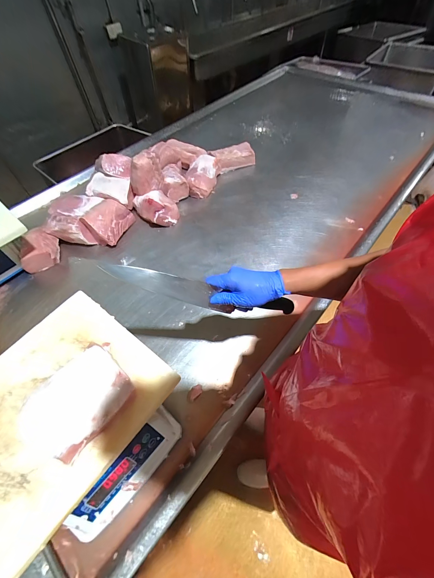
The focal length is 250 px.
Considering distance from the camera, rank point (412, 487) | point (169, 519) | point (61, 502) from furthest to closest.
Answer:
point (169, 519)
point (61, 502)
point (412, 487)

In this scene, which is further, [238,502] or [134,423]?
[238,502]

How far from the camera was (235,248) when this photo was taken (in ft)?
2.773

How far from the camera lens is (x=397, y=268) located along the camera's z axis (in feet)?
0.687

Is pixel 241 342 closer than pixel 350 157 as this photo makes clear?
Yes

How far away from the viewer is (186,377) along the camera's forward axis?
1.980ft

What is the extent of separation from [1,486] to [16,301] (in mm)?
563

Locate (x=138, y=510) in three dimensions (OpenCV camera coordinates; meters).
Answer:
(-0.149, 0.421, 0.473)

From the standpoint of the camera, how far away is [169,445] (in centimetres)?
49.4

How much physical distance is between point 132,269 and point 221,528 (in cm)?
127.4

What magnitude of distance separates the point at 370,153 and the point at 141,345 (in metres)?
1.368

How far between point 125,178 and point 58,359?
715 mm

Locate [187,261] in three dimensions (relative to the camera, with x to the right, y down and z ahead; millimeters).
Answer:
(-94, -90, 803)

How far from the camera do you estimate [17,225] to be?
27.35 inches

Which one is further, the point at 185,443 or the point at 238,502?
the point at 238,502

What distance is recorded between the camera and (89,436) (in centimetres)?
36.0

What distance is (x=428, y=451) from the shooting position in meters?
0.131

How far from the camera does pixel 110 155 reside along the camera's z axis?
918 millimetres

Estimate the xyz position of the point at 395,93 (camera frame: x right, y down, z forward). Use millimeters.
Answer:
(1127, -1238, 1572)

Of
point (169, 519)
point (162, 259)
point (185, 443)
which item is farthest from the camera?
point (162, 259)

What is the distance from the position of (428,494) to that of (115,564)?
54.6 cm

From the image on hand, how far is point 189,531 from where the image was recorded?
3.525 ft

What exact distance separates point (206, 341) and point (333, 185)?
34.23 inches
